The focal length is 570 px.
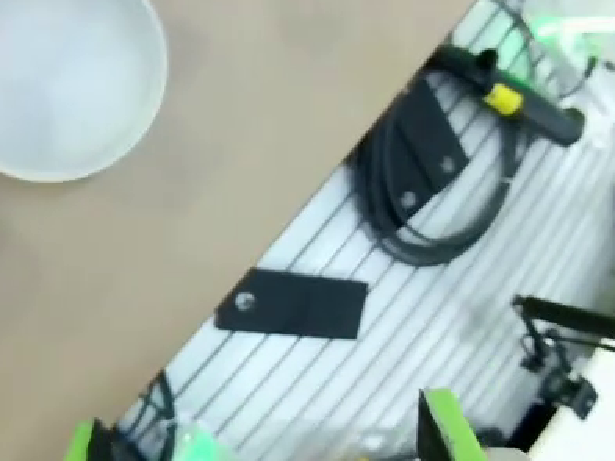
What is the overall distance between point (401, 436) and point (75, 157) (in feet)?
1.65

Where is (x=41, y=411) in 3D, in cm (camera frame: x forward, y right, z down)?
(30.2, -15.6, 11.1)

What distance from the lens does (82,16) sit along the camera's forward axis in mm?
276

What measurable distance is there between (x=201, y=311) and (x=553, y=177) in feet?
1.74

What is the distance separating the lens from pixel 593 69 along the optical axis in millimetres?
643

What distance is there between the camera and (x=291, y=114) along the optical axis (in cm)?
35.2

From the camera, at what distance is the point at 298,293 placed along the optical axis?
1.715 feet

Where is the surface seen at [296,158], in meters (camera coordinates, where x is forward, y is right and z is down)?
(0.358, -0.007, -0.045)

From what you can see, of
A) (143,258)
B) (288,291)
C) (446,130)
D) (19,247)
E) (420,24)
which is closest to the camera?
(19,247)

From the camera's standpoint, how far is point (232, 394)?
1.705ft

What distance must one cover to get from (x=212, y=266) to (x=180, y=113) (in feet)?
0.31

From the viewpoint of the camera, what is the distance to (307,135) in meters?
0.36

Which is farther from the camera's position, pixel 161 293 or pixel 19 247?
pixel 161 293

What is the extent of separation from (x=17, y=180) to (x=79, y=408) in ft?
0.47

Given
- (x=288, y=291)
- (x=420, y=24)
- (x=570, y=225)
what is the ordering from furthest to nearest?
1. (x=570, y=225)
2. (x=288, y=291)
3. (x=420, y=24)

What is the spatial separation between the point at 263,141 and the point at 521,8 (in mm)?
466

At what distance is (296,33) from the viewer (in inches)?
13.62

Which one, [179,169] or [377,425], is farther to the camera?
[377,425]

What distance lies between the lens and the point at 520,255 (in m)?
0.68

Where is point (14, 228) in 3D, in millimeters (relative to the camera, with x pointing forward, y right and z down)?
(283, -160, 0)

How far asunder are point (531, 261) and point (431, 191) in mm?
211

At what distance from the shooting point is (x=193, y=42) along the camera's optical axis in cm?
31.6

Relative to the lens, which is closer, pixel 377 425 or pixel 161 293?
pixel 161 293
